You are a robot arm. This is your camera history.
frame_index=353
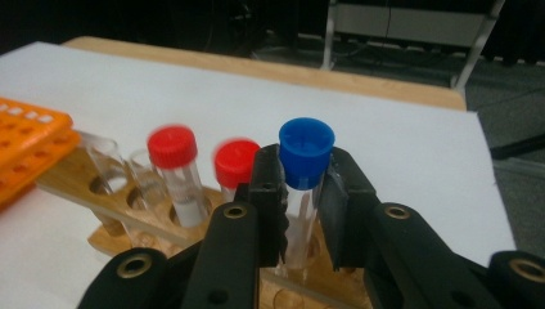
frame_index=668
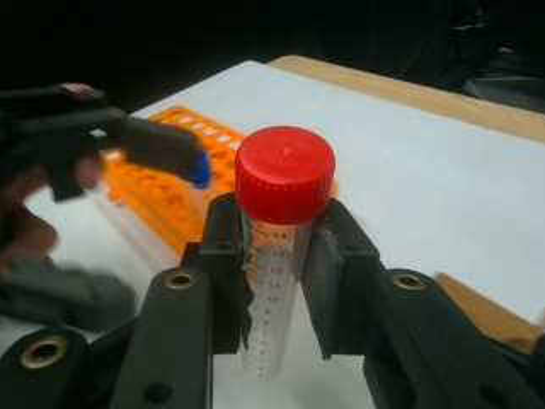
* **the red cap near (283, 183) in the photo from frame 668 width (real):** 1.7 cm.
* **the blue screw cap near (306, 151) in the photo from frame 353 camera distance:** 8.0 cm.
